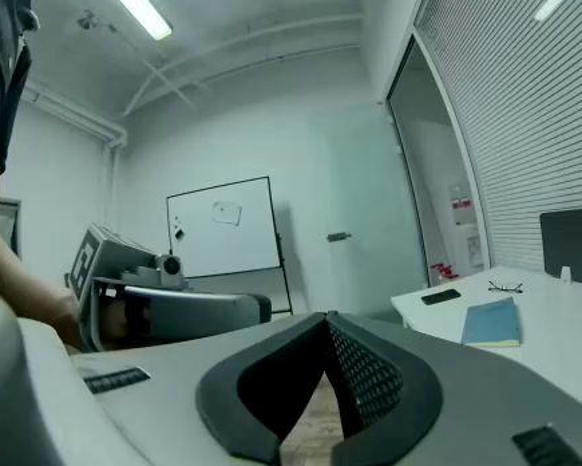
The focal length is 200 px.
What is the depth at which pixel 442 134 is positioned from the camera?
5.846 feet

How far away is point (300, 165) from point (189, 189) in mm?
1370

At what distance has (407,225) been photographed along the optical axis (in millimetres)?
1685

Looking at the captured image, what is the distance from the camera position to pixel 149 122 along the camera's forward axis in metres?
2.47

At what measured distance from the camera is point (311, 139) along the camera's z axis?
6.086 feet

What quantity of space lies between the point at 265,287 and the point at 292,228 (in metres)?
0.67

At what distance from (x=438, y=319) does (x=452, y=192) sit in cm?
186.8

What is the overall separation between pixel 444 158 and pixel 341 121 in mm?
1283

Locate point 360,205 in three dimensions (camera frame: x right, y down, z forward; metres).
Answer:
(0.637, -0.248, 1.769)

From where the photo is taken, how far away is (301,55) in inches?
80.20

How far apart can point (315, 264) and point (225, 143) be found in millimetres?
1733

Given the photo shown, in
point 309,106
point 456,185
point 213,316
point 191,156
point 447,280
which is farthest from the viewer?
point 191,156

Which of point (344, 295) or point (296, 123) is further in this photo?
point (296, 123)

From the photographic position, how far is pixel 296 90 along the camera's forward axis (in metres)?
2.10

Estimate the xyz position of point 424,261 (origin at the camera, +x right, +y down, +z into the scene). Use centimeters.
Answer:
(125.0, 30.6, 166.3)

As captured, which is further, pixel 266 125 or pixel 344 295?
pixel 266 125

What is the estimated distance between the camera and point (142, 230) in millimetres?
2466

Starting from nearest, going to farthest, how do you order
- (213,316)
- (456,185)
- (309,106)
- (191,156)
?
(213,316) → (456,185) → (309,106) → (191,156)

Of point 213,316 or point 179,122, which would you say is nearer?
point 213,316

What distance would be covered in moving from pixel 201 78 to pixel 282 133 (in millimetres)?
1368

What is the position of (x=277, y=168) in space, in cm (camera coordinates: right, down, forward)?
(-15.9, -70.6, 215.7)

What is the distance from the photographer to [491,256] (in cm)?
73.8

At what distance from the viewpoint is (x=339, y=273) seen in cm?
183.2
